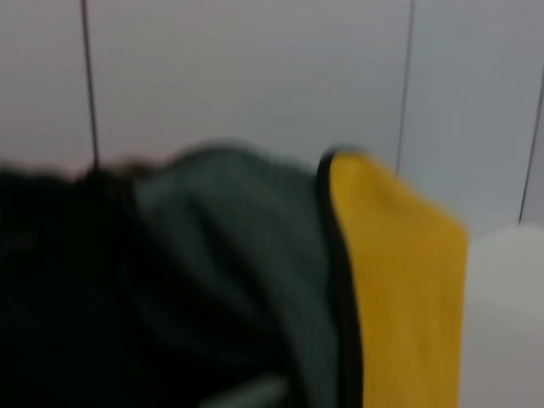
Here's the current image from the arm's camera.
A string stretched from the towel @ (x=399, y=289) to the spot at (x=99, y=325) would measure 134 millimeters.
Between the spot at (x=230, y=254) and the spot at (x=265, y=330), the distance is 42 millimeters.
The estimated depth of the spot at (x=265, y=330) from the camera is 220 millimeters.
Measured from the camera, the towel @ (x=399, y=289) is 242 millimeters away.
Between the spot at (x=206, y=280) and the spot at (x=99, y=325), the more distant from the lens is the spot at (x=206, y=280).
The camera is separated from the spot at (x=380, y=235) by 282 millimeters.
